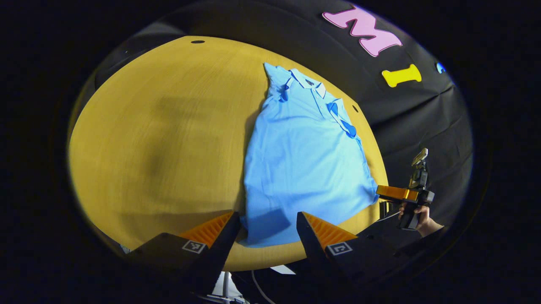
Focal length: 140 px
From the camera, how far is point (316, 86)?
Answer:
426 mm
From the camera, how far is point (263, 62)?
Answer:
337 mm
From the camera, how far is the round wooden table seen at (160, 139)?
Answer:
126 mm
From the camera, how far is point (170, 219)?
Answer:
100 mm
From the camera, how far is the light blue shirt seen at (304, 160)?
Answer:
229 mm
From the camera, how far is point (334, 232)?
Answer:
88 mm
